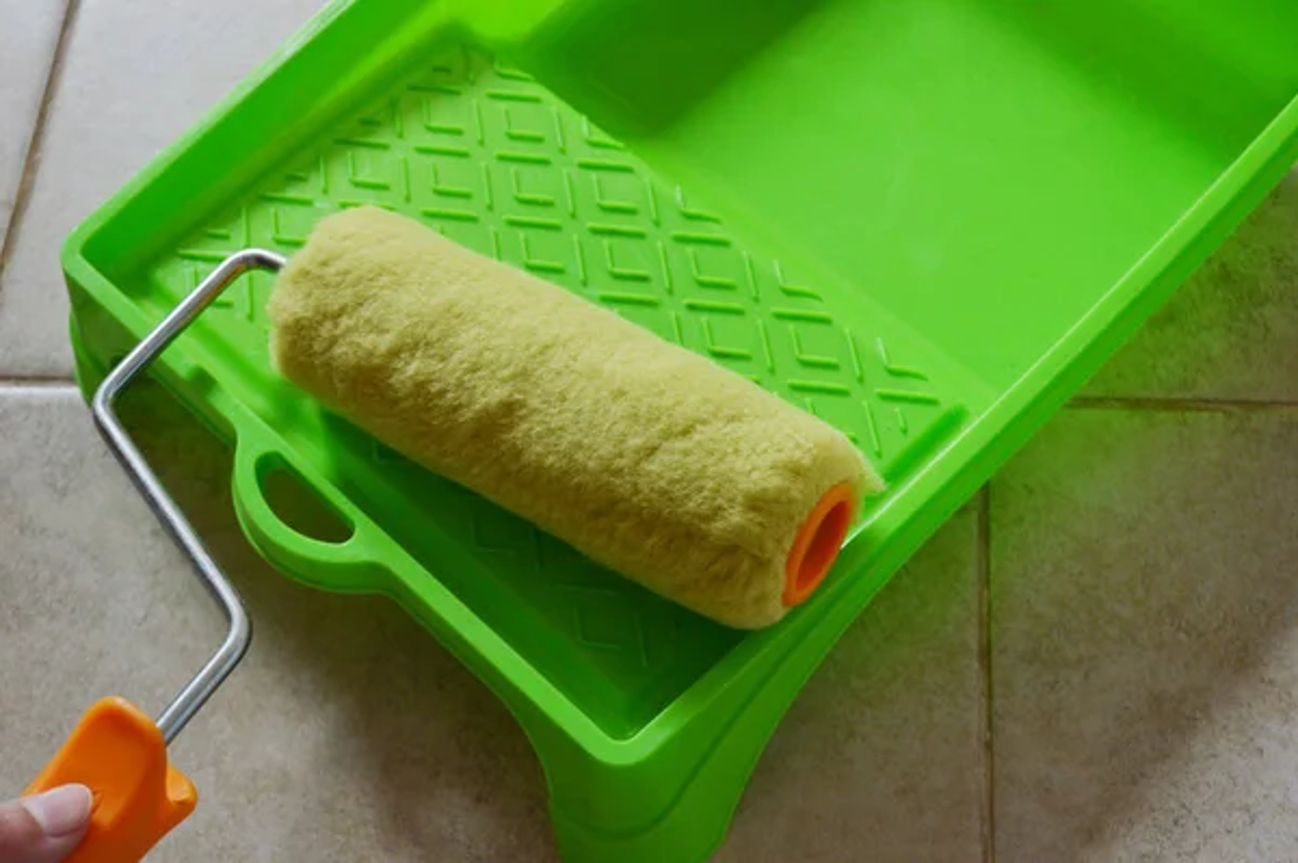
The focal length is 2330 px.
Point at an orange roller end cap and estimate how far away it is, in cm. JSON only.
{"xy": [818, 543], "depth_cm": 65.5}
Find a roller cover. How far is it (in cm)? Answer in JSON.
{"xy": [567, 416], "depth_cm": 65.0}
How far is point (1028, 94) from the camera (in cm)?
82.3
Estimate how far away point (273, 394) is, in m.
0.724
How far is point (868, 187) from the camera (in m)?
0.798
